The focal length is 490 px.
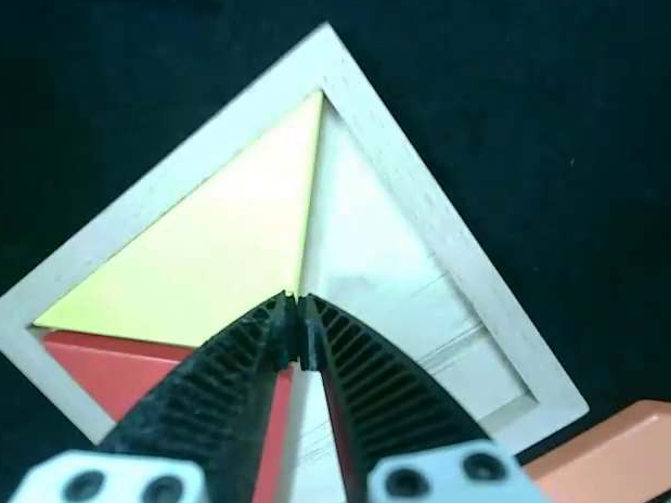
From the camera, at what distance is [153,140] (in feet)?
0.421

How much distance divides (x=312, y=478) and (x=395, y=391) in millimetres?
80

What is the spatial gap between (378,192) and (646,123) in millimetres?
72

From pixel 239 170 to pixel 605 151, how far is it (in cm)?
9.8

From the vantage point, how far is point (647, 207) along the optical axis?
13.7 centimetres

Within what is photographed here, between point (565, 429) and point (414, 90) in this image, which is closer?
point (414, 90)

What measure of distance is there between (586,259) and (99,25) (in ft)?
0.470

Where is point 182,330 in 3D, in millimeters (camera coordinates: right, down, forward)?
(-44, 23, 141)

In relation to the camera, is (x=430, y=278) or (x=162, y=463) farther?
(x=430, y=278)

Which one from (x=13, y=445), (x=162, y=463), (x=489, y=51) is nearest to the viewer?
(x=162, y=463)

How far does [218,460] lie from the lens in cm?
8.0

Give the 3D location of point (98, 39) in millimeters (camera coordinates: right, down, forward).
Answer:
(-59, -53, 121)

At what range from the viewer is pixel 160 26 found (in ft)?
0.397

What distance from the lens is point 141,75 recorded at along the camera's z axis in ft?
0.406

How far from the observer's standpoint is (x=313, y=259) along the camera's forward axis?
138 mm

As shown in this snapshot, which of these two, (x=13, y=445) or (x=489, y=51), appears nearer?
(x=489, y=51)

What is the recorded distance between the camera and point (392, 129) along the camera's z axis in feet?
0.420

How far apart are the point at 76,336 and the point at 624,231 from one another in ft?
0.517

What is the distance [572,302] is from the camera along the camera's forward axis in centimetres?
14.4

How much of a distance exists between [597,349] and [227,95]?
0.420 feet

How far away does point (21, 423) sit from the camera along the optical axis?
149mm

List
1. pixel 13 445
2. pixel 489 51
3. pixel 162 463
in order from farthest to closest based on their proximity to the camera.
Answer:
pixel 13 445
pixel 489 51
pixel 162 463

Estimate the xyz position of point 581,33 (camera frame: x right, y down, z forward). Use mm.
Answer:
(62, -55, 124)
